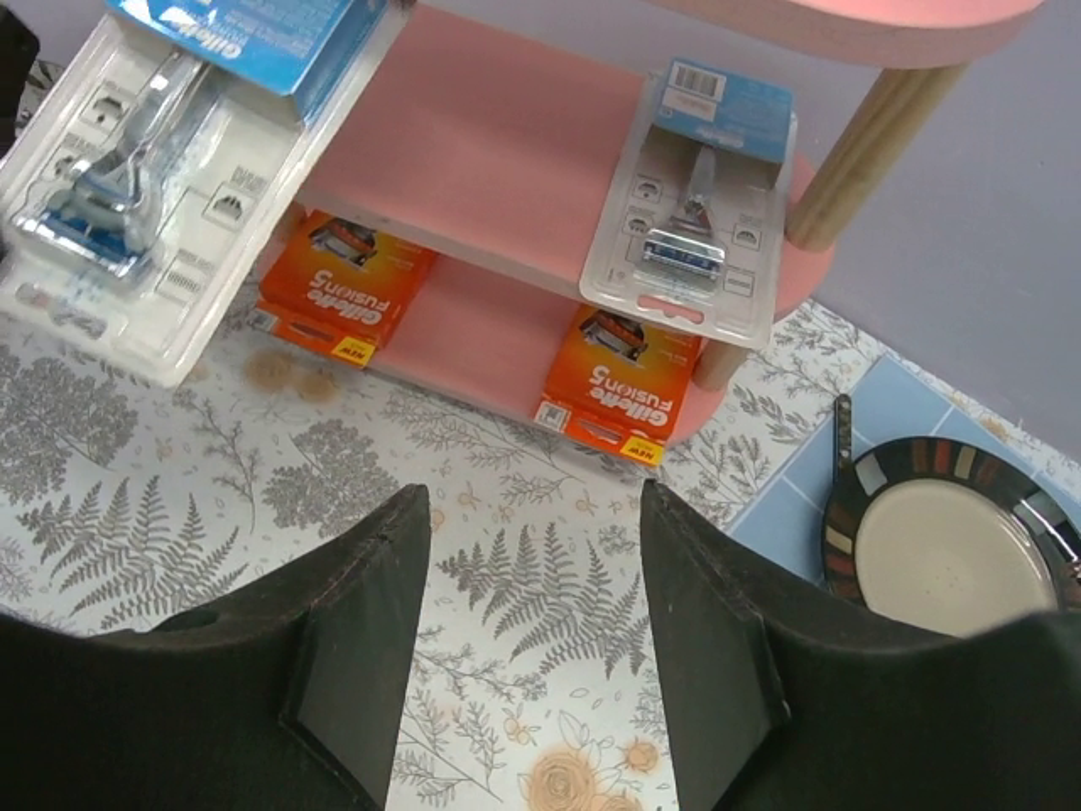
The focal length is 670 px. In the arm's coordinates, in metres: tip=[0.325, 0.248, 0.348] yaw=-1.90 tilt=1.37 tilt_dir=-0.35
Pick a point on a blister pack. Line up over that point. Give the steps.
Blister pack: at (693, 212)
Spot straight below the gripper: (482, 680)
Offset right in the image ~ 0.100 m
Offset up in the image ~ 0.220 m
Image right, in the arm's axes = (cos(yaw), sin(yaw)) = (cos(-1.90), sin(-1.90)) = (-0.323, -0.946)
Image up, in the arm's axes = (-sin(yaw), cos(yaw)) = (0.946, -0.323)
Move = offset right * image right + offset up * image up = 0.100 * (-0.323, -0.946) + 0.220 * (0.946, -0.323) = (0.176, -0.166) m
Target = tip + move = (0.325, 0.248) + (0.176, -0.166) = (0.501, 0.082) m
Distance to move = sqrt(0.176**2 + (-0.166)**2) = 0.242 m
Lined up before the move (within 0.02 m)? 0.242 >= 0.02, so no
